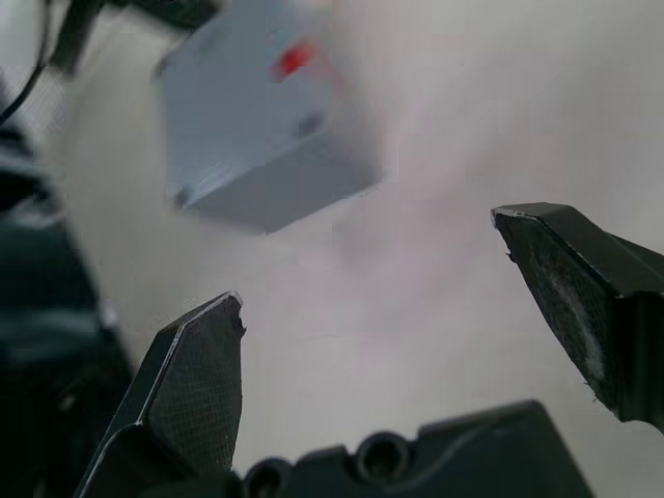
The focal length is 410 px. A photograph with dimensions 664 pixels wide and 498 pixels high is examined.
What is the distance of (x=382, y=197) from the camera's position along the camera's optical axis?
6.42 inches

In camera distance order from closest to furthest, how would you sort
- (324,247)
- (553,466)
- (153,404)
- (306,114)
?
(553,466) < (153,404) < (306,114) < (324,247)

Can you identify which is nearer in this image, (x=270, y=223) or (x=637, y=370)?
(x=637, y=370)

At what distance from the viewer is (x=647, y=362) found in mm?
63

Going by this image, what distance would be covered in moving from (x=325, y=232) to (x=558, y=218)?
0.103 meters

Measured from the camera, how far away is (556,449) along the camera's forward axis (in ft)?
0.150

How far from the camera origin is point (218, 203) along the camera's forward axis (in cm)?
14.6

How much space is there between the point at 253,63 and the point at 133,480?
128mm

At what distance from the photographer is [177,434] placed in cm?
6.8

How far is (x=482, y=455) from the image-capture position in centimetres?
4.6

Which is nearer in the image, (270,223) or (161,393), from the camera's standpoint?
(161,393)

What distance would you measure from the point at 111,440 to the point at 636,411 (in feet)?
0.270

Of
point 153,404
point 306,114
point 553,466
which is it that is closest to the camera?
point 553,466

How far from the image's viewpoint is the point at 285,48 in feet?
0.455

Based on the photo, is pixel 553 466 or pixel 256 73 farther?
pixel 256 73

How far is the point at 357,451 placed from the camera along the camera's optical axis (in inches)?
2.17

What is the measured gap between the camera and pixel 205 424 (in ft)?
0.248

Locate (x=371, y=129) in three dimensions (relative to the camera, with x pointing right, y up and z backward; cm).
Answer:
(1.6, 4.9, -17.0)

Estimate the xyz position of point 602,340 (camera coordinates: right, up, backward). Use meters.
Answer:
(0.044, -0.015, -0.067)

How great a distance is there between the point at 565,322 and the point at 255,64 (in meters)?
0.123

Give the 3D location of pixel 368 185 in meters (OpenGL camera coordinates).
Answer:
(0.014, 0.025, -0.165)
